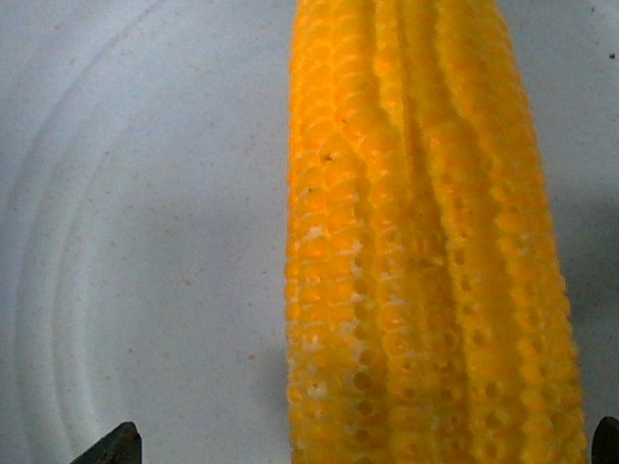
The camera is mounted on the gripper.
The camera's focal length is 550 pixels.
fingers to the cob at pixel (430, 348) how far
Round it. 0.03 metres
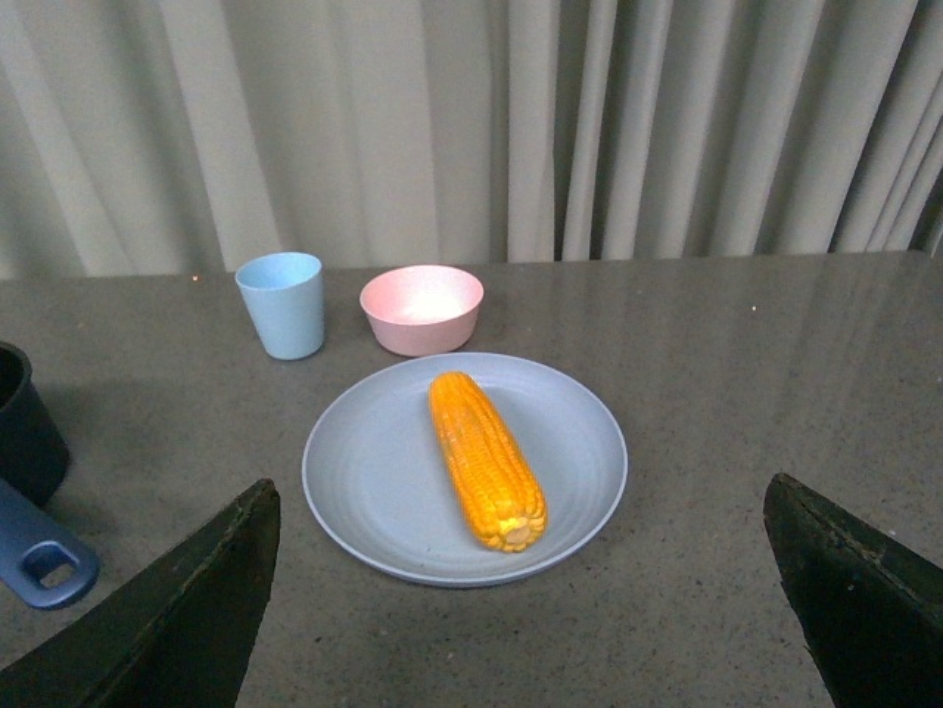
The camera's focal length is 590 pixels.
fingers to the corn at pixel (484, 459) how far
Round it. 0.27 metres
